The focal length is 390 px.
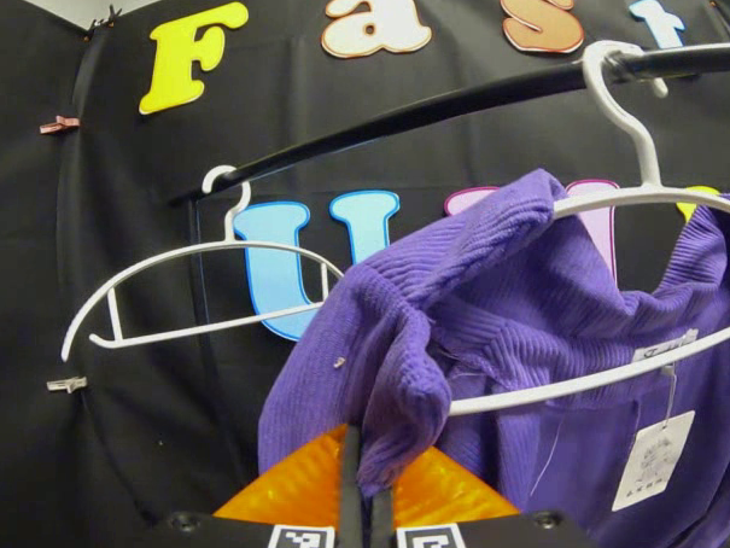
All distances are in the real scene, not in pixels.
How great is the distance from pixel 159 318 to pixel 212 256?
21.1cm

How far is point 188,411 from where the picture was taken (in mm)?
740

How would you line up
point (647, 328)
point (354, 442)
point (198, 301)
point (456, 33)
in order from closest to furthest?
point (354, 442), point (647, 328), point (198, 301), point (456, 33)

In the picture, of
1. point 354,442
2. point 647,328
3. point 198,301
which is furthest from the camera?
point 198,301

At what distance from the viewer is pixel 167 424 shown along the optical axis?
747mm

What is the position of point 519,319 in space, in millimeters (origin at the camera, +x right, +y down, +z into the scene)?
(63, 22, 148)

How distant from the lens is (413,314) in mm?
124

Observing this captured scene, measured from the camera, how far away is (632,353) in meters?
0.154

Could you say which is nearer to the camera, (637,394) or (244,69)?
(637,394)

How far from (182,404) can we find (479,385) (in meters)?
0.794

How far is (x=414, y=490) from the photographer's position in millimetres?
95

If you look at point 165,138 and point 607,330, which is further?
point 165,138

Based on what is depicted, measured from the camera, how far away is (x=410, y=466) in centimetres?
11.0

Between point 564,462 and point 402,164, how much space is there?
1.988ft

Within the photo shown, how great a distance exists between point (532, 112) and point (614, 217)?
0.908ft

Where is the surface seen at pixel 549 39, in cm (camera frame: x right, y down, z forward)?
(41.5, -57.8, 62.9)

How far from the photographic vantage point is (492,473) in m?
0.146

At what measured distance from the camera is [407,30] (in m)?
0.671

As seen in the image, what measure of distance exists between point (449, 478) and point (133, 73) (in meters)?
1.079

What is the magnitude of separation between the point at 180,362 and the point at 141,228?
0.338 m

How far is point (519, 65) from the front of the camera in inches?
25.31

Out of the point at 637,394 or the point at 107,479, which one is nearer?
the point at 637,394

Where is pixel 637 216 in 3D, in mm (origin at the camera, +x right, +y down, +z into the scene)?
(518, -110, 591)
